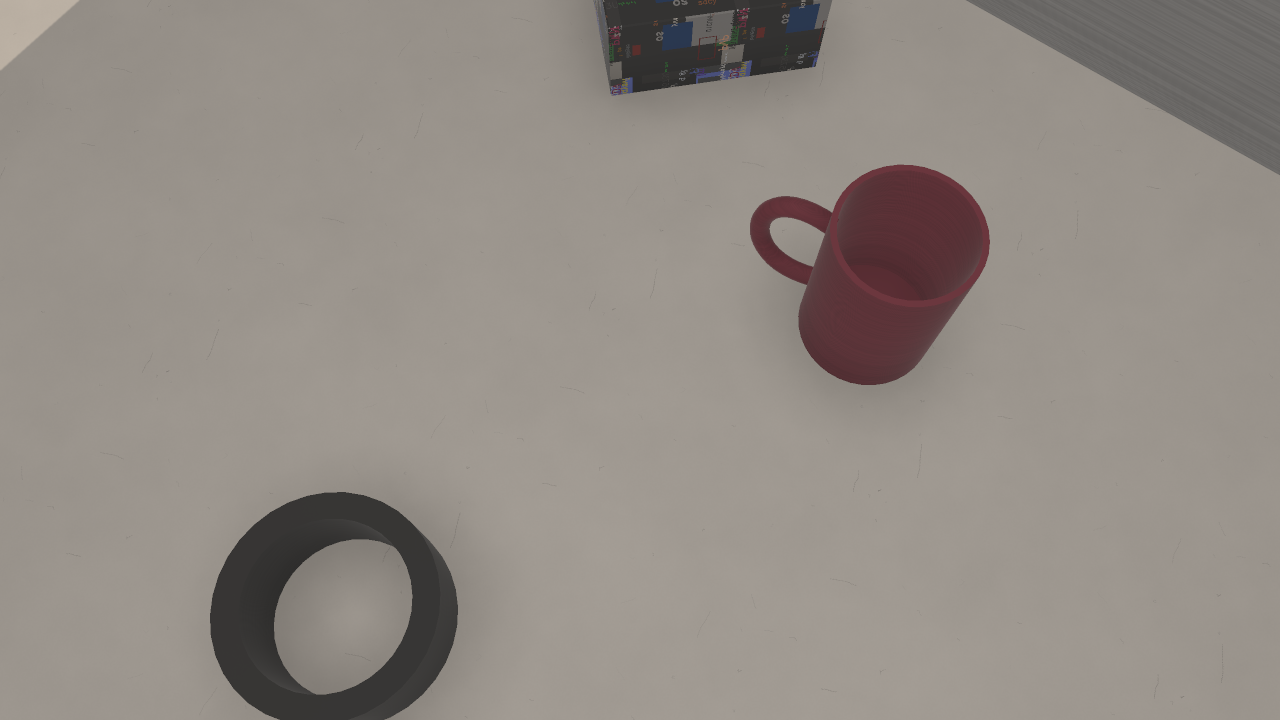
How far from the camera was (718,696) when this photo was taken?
499 mm

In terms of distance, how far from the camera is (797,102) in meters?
0.613

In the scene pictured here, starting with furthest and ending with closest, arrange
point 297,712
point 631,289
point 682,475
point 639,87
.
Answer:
1. point 639,87
2. point 631,289
3. point 682,475
4. point 297,712

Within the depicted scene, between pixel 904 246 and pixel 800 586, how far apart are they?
7.05 inches

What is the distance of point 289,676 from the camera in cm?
49.8

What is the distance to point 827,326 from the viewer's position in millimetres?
515

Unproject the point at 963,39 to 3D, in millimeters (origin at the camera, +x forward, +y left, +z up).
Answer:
(628, -191, 189)

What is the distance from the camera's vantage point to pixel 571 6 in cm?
63.7

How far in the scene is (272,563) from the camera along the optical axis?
49.1 centimetres

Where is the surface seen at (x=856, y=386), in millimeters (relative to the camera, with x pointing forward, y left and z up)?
(552, -112, -14)

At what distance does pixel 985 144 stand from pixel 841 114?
8.3 centimetres

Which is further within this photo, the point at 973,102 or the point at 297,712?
the point at 973,102

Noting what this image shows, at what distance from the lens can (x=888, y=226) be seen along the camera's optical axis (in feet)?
1.739

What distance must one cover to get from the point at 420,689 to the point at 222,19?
1.348ft

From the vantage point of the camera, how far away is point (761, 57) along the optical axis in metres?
0.603

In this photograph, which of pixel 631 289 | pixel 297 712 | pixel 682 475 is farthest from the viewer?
pixel 631 289

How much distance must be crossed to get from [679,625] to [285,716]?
181 mm

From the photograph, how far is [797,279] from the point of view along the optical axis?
1.792ft

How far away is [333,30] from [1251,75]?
0.722m

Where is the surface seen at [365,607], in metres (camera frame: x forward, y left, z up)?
(0.513, 0.132, -0.119)

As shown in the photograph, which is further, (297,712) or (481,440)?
(481,440)

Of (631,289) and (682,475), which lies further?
(631,289)
